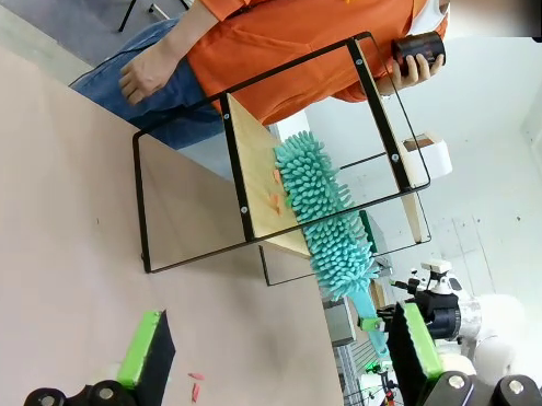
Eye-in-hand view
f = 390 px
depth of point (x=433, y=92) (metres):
3.08
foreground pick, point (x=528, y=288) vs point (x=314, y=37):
point (x=314, y=37)
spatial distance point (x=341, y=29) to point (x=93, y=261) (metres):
0.55
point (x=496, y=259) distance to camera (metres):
3.27
